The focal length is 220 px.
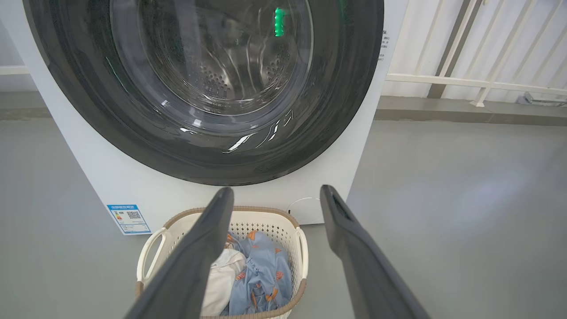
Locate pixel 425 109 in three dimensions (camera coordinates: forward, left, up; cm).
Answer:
(131.9, -87.1, 28.8)

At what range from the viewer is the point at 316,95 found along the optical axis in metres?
0.356

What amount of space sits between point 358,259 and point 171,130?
0.383 m

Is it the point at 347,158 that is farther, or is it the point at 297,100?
the point at 347,158

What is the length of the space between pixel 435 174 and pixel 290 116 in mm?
780

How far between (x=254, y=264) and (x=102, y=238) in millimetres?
437

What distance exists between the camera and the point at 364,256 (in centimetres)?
6.9

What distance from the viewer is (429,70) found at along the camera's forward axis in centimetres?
132.4

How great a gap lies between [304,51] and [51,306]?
0.698 metres

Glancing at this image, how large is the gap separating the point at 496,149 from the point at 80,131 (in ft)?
5.174

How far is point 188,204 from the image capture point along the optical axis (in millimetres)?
497

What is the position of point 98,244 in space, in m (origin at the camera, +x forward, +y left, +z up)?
(0.531, 0.467, -0.222)

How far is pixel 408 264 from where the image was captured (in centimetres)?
54.2

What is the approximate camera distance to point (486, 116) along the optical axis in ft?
4.280

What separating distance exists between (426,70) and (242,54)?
54.68 inches

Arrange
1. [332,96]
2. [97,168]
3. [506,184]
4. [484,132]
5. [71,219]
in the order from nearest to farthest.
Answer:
[332,96] → [97,168] → [71,219] → [506,184] → [484,132]

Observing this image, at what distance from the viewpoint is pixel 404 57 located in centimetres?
124.3

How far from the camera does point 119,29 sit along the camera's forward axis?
0.303m

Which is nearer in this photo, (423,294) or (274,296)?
(274,296)

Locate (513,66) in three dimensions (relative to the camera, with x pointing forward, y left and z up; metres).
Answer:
(1.300, -1.459, 0.575)

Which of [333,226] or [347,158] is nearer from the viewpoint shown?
[333,226]

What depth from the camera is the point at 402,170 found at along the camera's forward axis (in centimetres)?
87.9

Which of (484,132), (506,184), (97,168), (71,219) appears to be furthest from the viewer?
(484,132)
